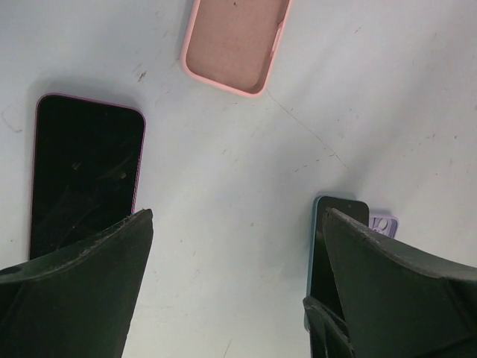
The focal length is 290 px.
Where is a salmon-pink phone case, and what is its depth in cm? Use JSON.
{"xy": [234, 35], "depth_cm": 23.8}
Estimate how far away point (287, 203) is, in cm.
30.8
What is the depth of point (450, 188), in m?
0.419
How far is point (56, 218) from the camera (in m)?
0.221
